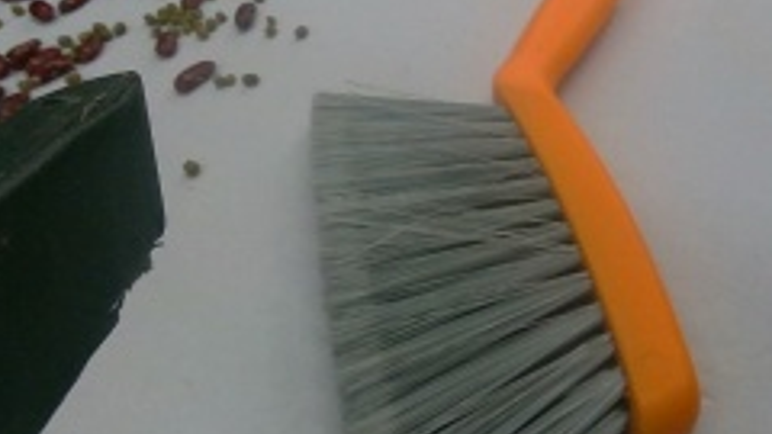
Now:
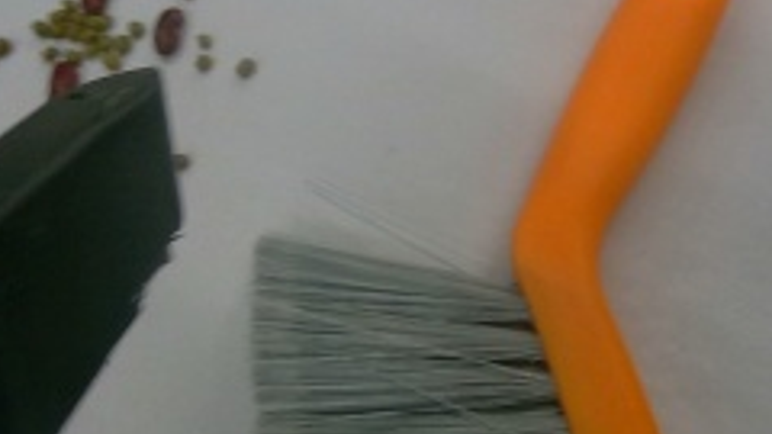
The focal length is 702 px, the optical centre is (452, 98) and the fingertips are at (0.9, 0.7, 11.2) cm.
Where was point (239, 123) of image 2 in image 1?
[296, 59]
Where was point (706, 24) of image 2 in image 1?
out of view
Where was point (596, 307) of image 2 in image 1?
[561, 113]
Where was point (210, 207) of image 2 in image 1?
[274, 101]
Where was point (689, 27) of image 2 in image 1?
out of view
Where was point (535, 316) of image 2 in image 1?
[516, 116]
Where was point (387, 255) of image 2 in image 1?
[409, 98]
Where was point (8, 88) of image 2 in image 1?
[122, 51]
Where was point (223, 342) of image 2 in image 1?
[290, 158]
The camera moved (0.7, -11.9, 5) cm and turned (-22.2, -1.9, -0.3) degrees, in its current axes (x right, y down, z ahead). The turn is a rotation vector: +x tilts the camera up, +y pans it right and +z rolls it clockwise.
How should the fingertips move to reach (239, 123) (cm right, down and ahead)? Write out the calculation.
In image 1: (296, 59)
Lens distortion: small
Corrected for the turn = (296, 59) rotated by (22.2, 1.9, 0.3) degrees = (307, -235)
Parallax in y = -235 - 123 = -358 px
Pixels from centre = -235 - 98 = -333 px
Depth = (focal length · move down - pixels from centre · move ahead) / parallax = (702 · (-11.9) - (-333) · 5) / (-358) = (-8353.8 - (-1665)) / (-358) = -6688.8 / (-358) = 18.7 cm
Right of the camera = (x - centre x) · depth / focal length = (239 - 452) · 18.7 / 702 = -5.7 cm
Down from the camera = (y - centre y) · depth / focal length = (123 - 98) · 18.7 / 702 = 0.7 cm
From the fingertips = (right, down, depth) - fingertips = (-5.7, 0.7, 18.7) - (0.9, 0.7, 11.2) = (-6.6, 0.0, 7.5) cm
Between the fingers? no
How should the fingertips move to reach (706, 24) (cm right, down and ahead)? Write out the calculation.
In image 1: out of view, so can't triangulate
Depth by eye ≈ 17.7 cm
Right of the camera = (x - centre x) · depth / focal length = (706 - 452) · 17.7 / 702 = 6.4 cm
Down from the camera = (y - centre y) · depth / focal length = (24 - 98) · 17.7 / 702 = -1.9 cm
From the fingertips = (right, down, depth) - fingertips = (6.4, -1.9, 17.7) - (0.9, 0.7, 11.2) = (5.5, -2.6, 6.5) cm
Between the fingers? no
